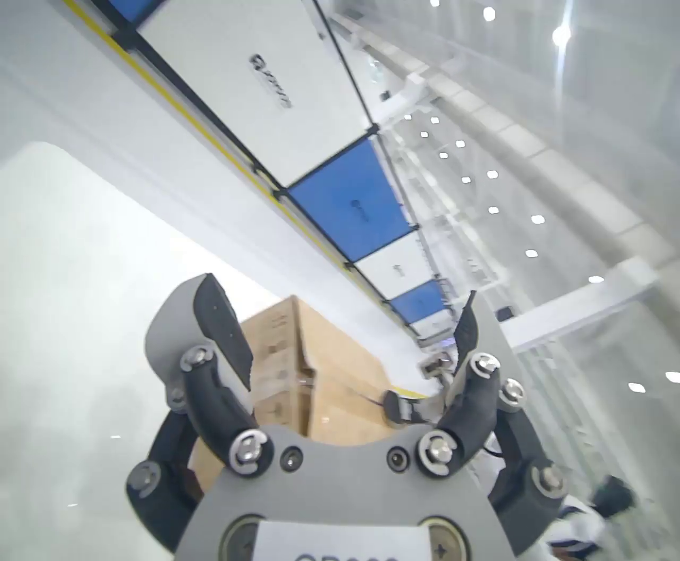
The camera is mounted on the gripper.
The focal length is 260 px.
| pixel (387, 358) depth value | 341 centimeters |
| less depth (pixel (461, 176) vs pixel (249, 210)) | pixel (249, 210) |
| d(pixel (249, 210), pixel (387, 358)) | 253 centimeters |
| farther object (pixel (206, 172) | pixel (116, 440)) | pixel (206, 172) |
| pixel (567, 92) depth | 429 centimeters |
| line length pixel (567, 92) to pixel (312, 376) | 681 centimeters |
| Distance (pixel (461, 176), pixel (116, 440)) | 943 centimeters |
| pixel (312, 376) range from camera | 31 centimeters |
